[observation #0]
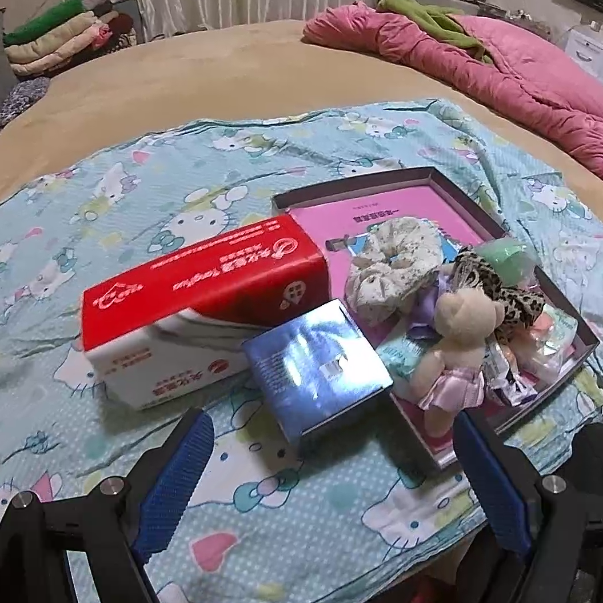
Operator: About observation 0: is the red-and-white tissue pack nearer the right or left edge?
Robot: left
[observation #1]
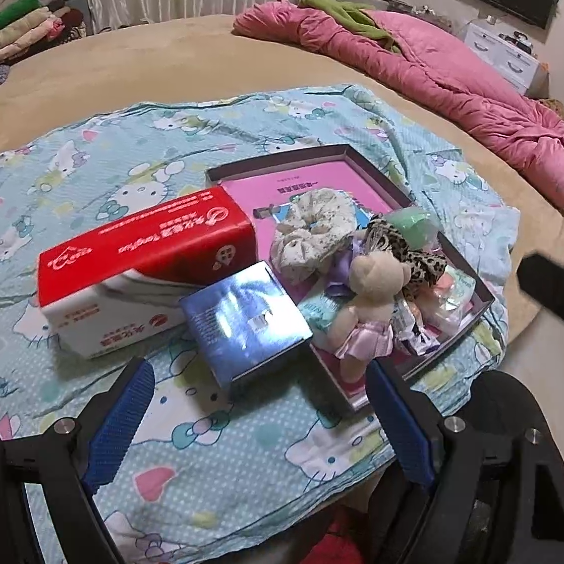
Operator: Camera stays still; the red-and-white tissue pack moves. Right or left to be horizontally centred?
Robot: right
